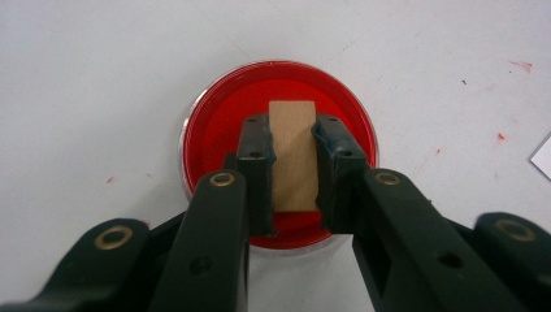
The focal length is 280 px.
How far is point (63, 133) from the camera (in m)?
0.118
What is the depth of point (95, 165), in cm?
11.7
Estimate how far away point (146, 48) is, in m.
0.130
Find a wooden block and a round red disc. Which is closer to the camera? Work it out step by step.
Wooden block: at (291, 113), depth: about 9.8 cm
Round red disc: at (270, 81), depth: about 11.9 cm
Comparison: 9.8 < 11.9
Closer to the camera: wooden block
